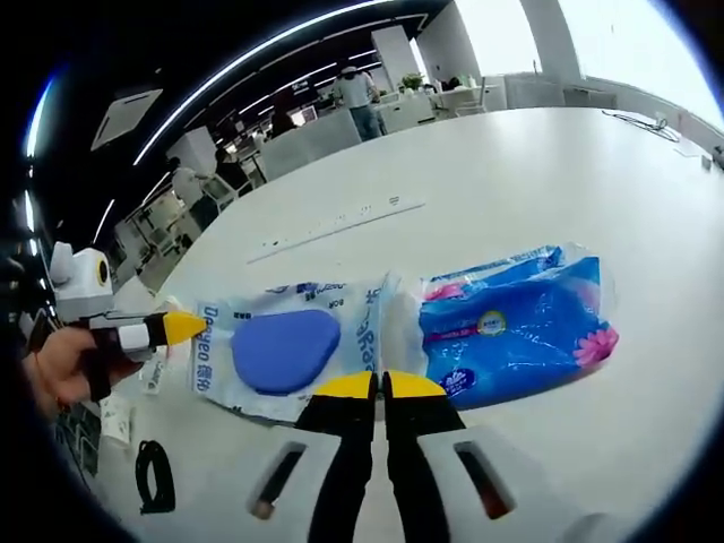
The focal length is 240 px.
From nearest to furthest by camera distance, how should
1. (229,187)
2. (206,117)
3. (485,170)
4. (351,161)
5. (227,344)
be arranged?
(227,344)
(485,170)
(351,161)
(229,187)
(206,117)

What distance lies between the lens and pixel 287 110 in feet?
8.326

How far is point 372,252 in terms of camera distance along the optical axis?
258 mm

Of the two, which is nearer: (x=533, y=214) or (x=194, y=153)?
(x=533, y=214)

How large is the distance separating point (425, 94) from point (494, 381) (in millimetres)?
3309

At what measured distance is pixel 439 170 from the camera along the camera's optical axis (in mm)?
372

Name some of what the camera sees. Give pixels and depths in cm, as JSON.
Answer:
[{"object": "glossy blue tissue pack", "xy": [515, 328], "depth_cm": 12.5}, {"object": "white table", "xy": [531, 181], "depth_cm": 26.1}]

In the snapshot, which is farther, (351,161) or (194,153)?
(194,153)

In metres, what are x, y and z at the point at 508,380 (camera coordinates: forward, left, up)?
(0.104, -0.073, -0.064)

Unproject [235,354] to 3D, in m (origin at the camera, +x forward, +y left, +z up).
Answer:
(0.184, 0.128, -0.084)

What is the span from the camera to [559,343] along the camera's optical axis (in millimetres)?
105

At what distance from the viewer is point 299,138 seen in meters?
0.898

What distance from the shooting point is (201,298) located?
0.332 m

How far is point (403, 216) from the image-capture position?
0.293 metres

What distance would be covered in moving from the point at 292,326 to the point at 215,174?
9.464ft

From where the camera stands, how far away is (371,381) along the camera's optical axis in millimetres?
92

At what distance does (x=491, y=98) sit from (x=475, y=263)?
148.22 inches

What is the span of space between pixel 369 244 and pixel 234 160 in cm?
317.3
